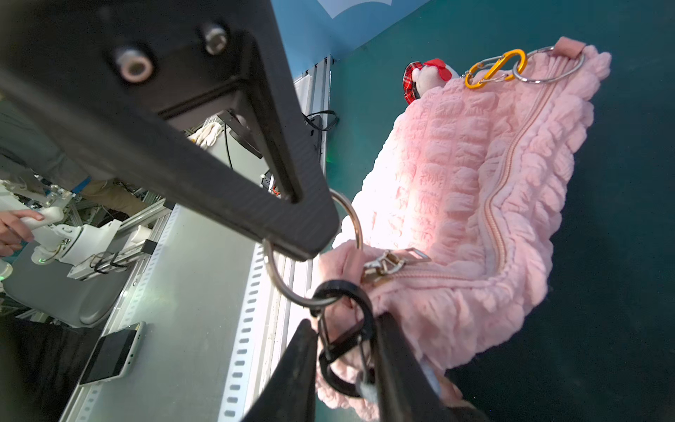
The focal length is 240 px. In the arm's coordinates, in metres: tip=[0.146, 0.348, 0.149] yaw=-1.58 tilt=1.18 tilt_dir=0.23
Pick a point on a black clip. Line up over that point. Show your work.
Black clip: pixel (341, 284)
Spot straight below the gripper: (349, 338)
Offset right in the picture ≈ 0.009 m (as if seen from straight overhead; perspective puts the point's pixel left of the landing spot)
Offset up in the picture ≈ 0.012 m
Picture right, in the arm's axes = (cos(yaw), sin(yaw)) = (cos(-1.58), sin(-1.58)) = (-0.009, -1.000)
Picture up, in the arm's axes = (-sin(yaw), cos(yaw)) = (1.000, -0.009)
Move = offset right · picture right + offset up · picture up = 0.009 · (-0.009, -1.000) + 0.012 · (1.000, -0.009) = (0.012, -0.009) m
Goal = tip + move = (0.146, 0.348) + (0.012, -0.009) = (0.158, 0.339) m
Distance to move = √(0.012² + (-0.009)²) = 0.015 m
Lined up already (within 0.02 m)? 0.015 < 0.02, so yes
